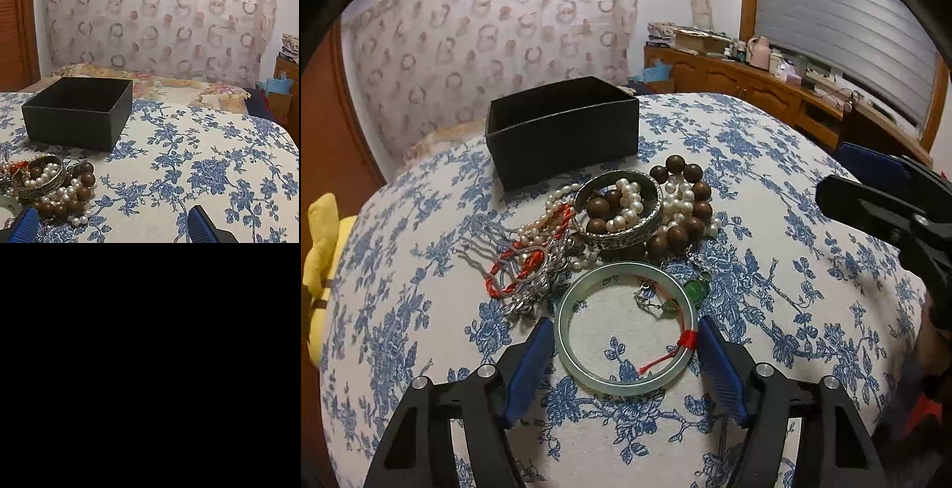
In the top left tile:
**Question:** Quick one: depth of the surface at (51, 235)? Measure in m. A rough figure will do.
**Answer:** 0.16 m from the camera.

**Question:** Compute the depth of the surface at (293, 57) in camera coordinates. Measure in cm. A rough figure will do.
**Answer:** Maybe 168 cm.

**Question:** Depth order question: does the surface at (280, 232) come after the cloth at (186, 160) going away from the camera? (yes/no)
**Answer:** No.

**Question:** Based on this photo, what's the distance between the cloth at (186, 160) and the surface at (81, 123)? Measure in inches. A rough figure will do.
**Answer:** That's roughly 5 in.

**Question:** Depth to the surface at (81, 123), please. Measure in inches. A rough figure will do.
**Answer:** Close to 10 in.

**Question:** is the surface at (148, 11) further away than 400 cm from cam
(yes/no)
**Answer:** No.

